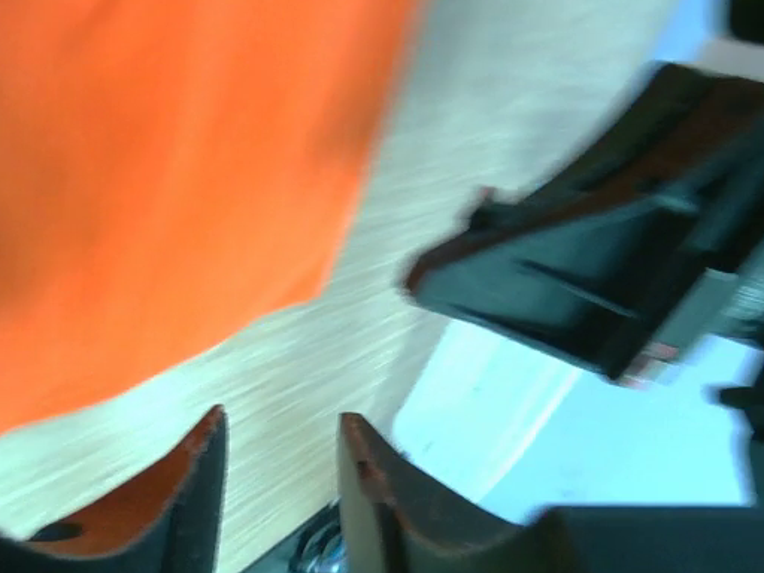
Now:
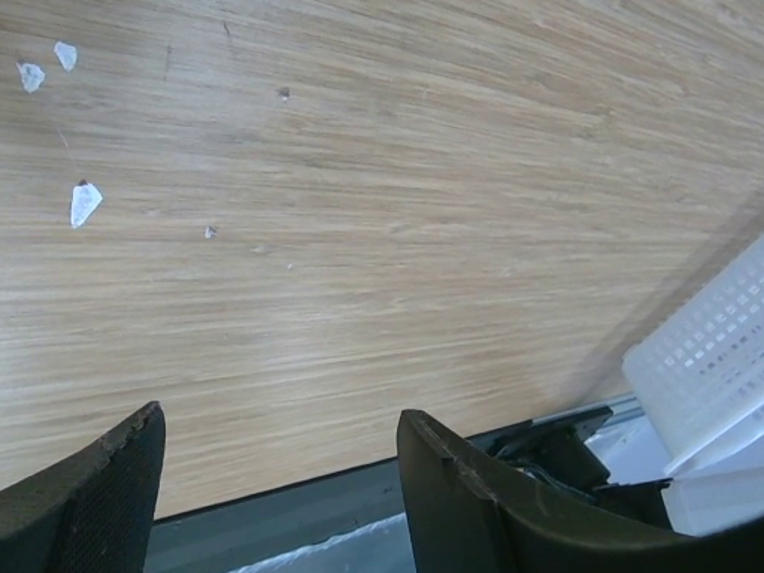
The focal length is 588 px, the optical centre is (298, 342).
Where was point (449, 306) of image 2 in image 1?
hidden
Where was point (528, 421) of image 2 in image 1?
[327, 505]
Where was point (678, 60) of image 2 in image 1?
hidden
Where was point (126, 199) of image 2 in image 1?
out of view
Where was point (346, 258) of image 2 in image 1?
hidden
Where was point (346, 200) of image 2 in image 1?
out of view
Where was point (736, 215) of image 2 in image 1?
hidden
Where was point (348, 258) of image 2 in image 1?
hidden
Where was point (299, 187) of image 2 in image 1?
out of view
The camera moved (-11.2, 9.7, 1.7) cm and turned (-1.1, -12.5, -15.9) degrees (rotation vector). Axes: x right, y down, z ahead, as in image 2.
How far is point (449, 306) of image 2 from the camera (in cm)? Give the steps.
In image 1: hidden, so can't triangulate
Estimated depth ≈ 33.2 cm
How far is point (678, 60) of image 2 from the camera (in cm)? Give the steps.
In image 1: hidden, so can't triangulate
Estimated depth ≈ 26.6 cm
